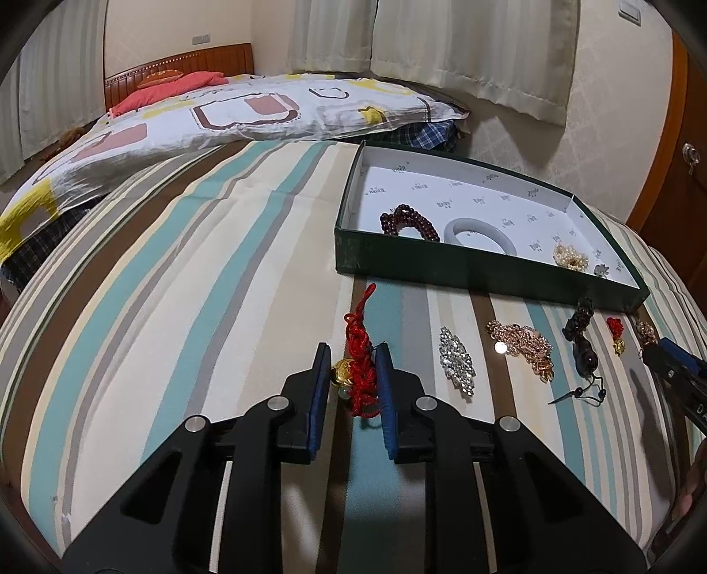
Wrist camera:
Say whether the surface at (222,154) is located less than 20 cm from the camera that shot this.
no
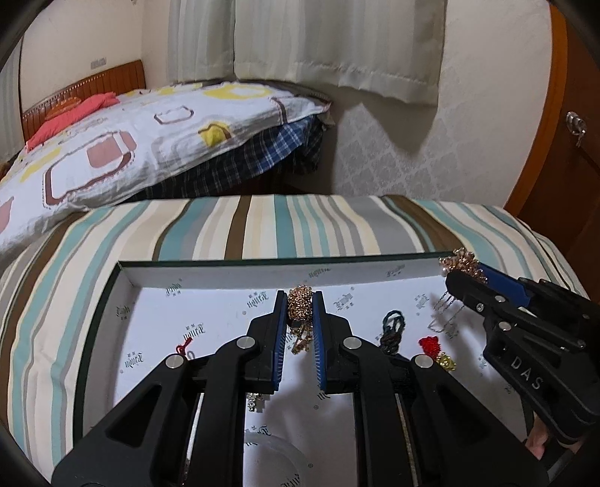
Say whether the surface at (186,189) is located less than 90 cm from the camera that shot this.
yes
